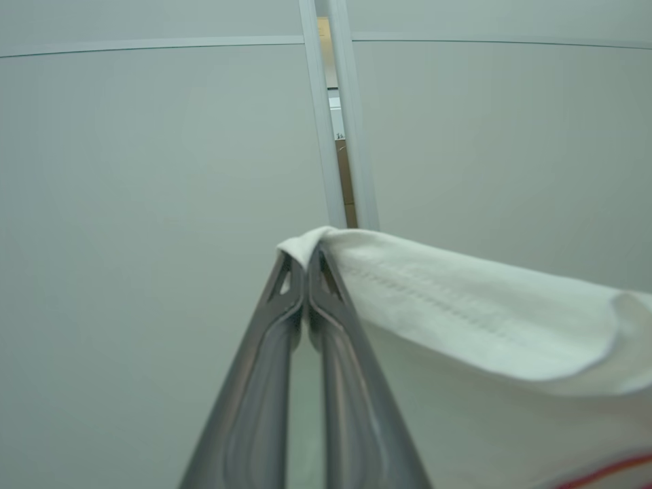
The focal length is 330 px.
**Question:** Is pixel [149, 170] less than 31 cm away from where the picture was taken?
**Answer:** No.

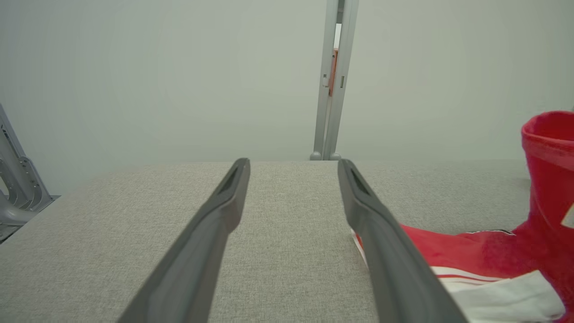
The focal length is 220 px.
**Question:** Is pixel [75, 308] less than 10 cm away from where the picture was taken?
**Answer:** No.

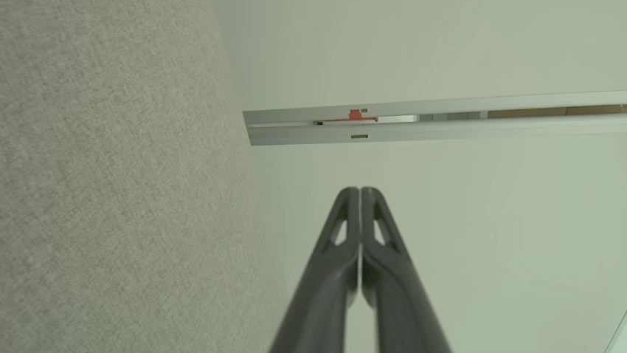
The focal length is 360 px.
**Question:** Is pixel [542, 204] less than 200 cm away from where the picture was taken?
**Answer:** Yes.

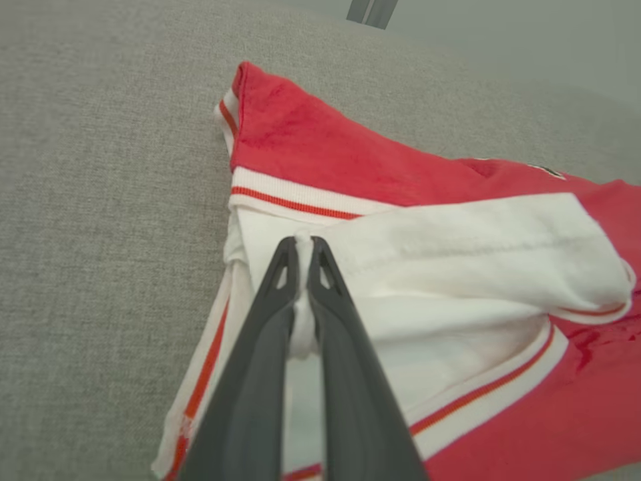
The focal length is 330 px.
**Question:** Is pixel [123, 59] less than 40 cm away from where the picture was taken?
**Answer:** Yes.

